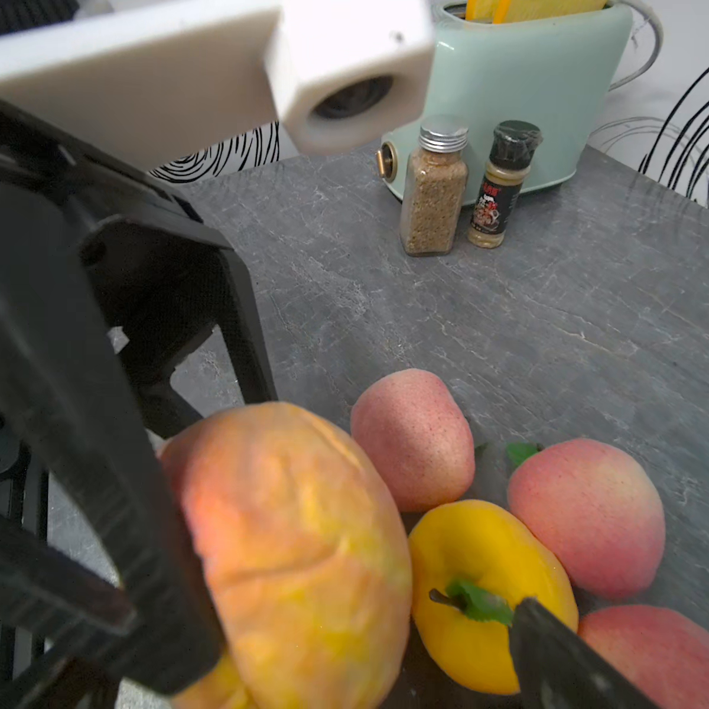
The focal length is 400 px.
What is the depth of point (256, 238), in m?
0.453
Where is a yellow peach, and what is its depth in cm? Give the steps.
Pixel: (482, 571)
Endpoints: (426, 649), (535, 536)
Apparent span = sqrt((535 - 426)^2 + (649 - 536)^2) = 157 px
True span: about 7.1 cm
Depth = focal length * true span / apparent span = 400 * 7.1 / 157 = 18.1 cm
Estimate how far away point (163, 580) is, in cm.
6.3
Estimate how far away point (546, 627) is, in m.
0.079
